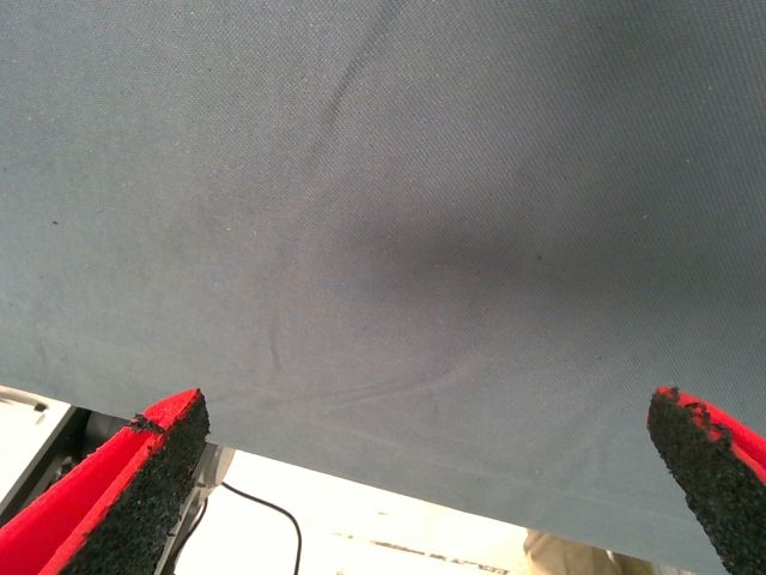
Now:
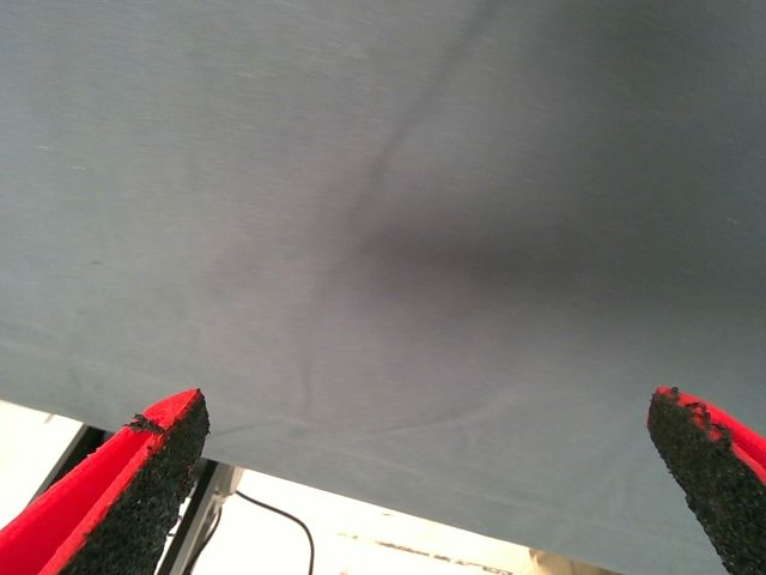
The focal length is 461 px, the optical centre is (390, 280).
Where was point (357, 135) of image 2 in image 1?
[309, 77]
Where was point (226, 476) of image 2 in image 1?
[211, 466]
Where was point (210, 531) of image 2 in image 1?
[194, 523]
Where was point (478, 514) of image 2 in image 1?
[454, 488]
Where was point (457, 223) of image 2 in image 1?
[415, 171]
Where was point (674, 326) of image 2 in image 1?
[638, 278]
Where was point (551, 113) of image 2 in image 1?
[502, 48]
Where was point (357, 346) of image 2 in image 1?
[322, 308]
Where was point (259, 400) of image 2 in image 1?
[227, 369]
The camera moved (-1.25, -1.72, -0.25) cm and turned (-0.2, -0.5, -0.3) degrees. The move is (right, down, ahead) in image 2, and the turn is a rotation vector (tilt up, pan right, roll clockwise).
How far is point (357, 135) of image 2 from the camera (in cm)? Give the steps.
Same point in image 1: (309, 77)
Lens distortion: small
Without the rotation = (309, 77) rotated by (0.2, 0.5, 0.3) degrees = (314, 75)
Parallax in y = 75 - 135 = -60 px
Pixels from centre = 75 - 280 = -205 px
Depth = (focal length * move down - pixels from centre * move ahead) / parallax = (461 * (-1.72) - (-205) * (-0.25)) / (-60) = (-792.92 - 51.25) / (-60) = -844.17 / (-60) = 14.1 cm
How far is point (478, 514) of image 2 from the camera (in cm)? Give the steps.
Same point in image 1: (454, 488)
Lens distortion: small
Without the rotation = (454, 488) rotated by (0.2, 0.5, 0.3) degrees = (457, 487)
Parallax in y = 487 - 514 = -27 px
Pixels from centre = 487 - 280 = 207 px
Depth = (focal length * move down - pixels from centre * move ahead) / parallax = (461 * (-1.72) - 207 * (-0.25)) / (-27) = (-792.92 - (-51.75)) / (-27) = -741.17 / (-27) = 27.5 cm
